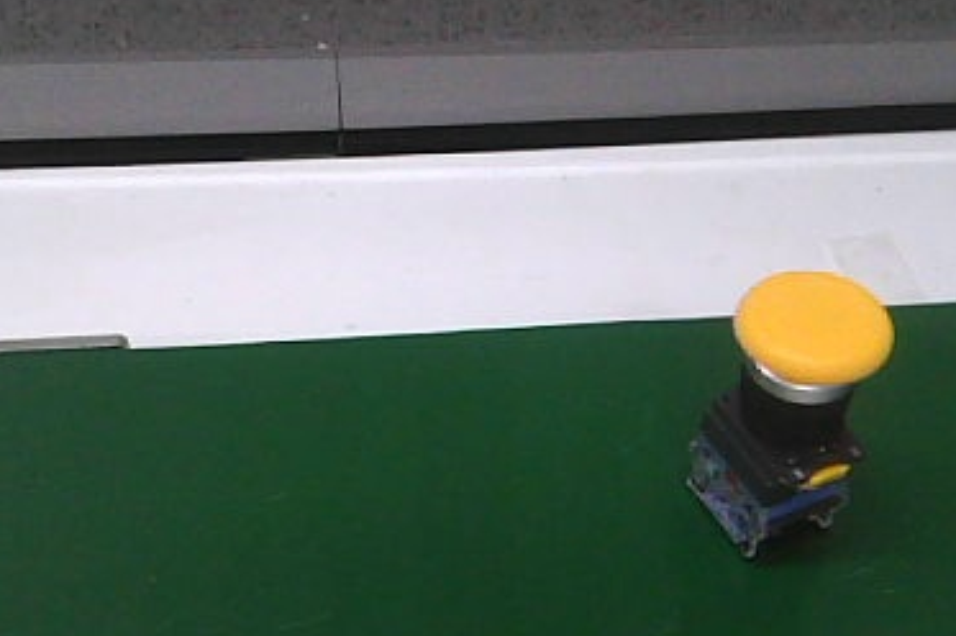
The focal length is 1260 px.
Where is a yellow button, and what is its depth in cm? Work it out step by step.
Pixel: (816, 329)
Endpoints: (736, 328), (893, 328)
Size in pixels = 893 - 736 = 157 px
True size ~ 3.8 cm
Distance from the camera = focal length * true size / size in pixels = 1260 * 3.8 / 157 = 30.5 cm
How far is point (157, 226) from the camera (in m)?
0.566
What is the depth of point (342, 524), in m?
0.371
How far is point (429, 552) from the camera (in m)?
0.364
